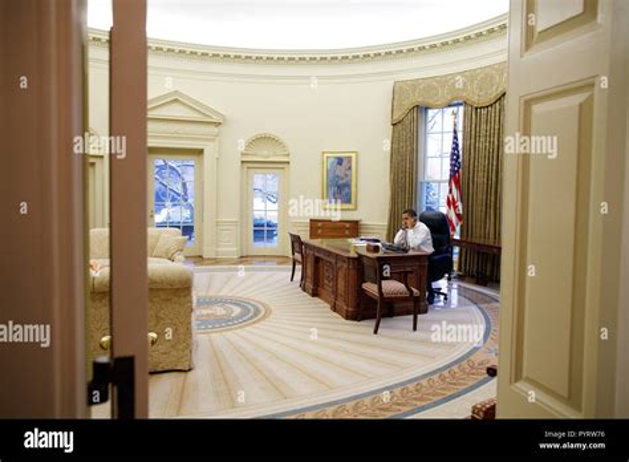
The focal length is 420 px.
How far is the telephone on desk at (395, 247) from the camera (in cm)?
548.2
